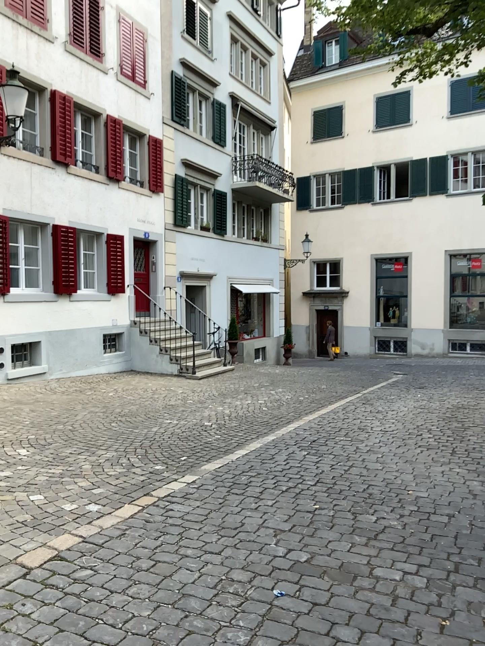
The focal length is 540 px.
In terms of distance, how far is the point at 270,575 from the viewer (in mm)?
2840

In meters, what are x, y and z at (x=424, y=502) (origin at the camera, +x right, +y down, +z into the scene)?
(1.32, 1.33, 3.94)

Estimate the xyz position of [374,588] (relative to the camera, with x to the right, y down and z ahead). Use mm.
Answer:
(658, 1349, 2717)

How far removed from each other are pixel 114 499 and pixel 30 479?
822 mm

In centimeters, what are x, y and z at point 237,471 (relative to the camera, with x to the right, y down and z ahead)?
(-5, 131, 466)

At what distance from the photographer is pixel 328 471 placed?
4.66 meters

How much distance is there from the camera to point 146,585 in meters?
2.74

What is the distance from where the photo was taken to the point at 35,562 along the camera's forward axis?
2.95 m

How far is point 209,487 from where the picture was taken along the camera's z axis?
426cm

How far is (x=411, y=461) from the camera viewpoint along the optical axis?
4.93 metres

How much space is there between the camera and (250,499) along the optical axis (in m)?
3.98

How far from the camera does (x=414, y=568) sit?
2.93 meters

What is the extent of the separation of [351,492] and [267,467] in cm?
90

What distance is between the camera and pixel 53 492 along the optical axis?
4027 mm
